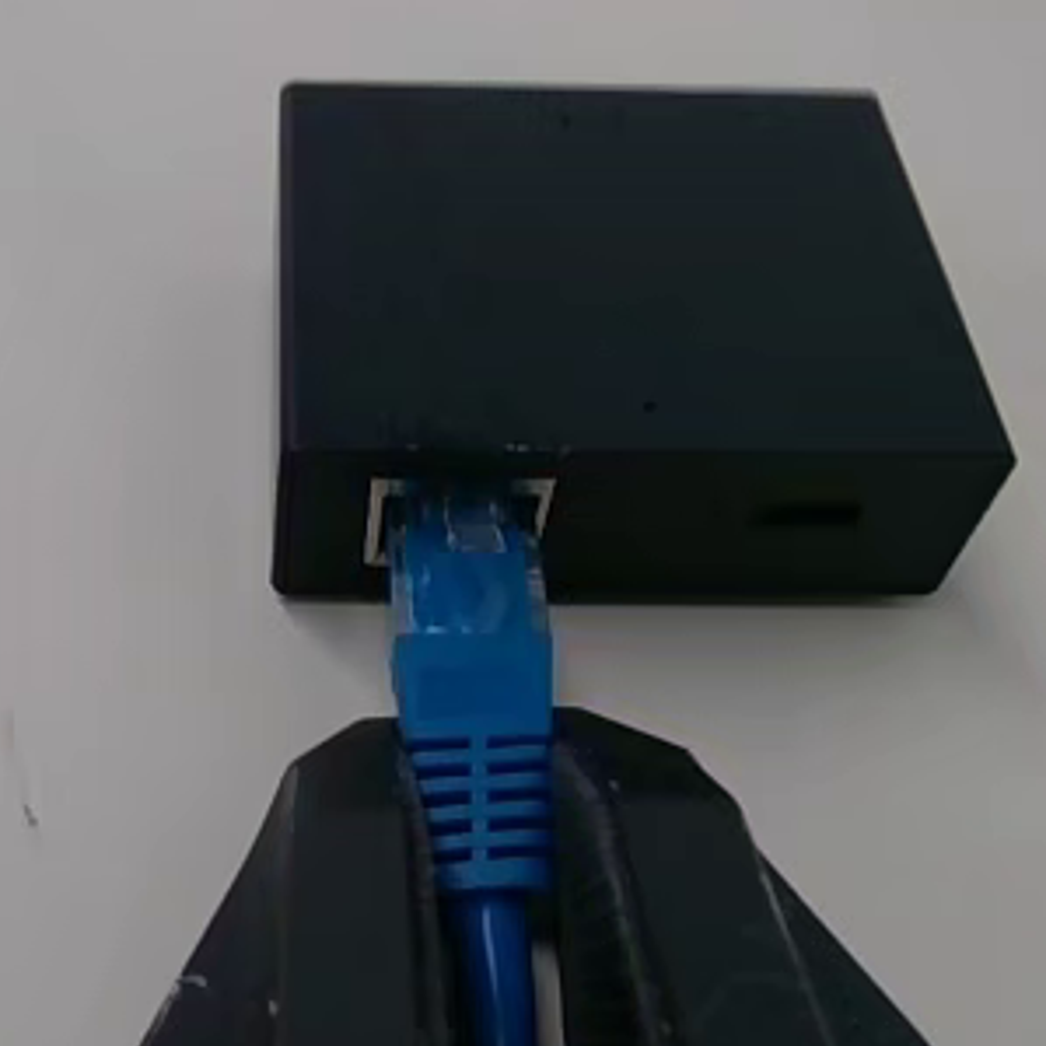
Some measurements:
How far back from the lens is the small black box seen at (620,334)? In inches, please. Seen from the camera, the small black box seen at (620,334) lies at a depth of 4.2in.
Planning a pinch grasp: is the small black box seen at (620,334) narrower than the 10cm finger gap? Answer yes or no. Yes.
